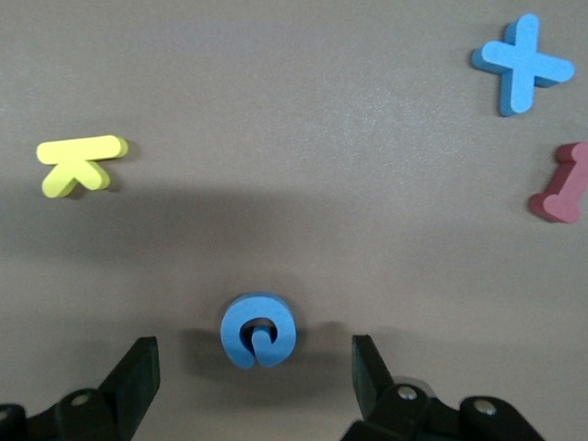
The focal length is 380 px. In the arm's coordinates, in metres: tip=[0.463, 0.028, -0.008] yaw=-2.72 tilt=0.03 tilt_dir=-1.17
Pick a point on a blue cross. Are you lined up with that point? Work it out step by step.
Blue cross: at (524, 68)
Where the gripper would land: (255, 346)
Error right in the image ≈ 0.108 m
Error up in the image ≈ 0.115 m
Image right, in the arm's axes = (cos(yaw), sin(yaw)) = (cos(-2.72), sin(-2.72)) = (-0.912, -0.409)
Image up, in the arm's axes = (-sin(yaw), cos(yaw)) = (0.409, -0.912)
Move = error right * image right + error up * image up = 0.108 * (-0.912, -0.409) + 0.115 * (0.409, -0.912) = (-0.051, -0.149) m
New position = tip + move = (0.463, 0.028) + (-0.051, -0.149) = (0.412, -0.121) m
Distance to move = sqrt((-0.051)^2 + (-0.149)^2) = 0.157 m
Lined up (within 0.02 m)? 0.157 >= 0.02, so no
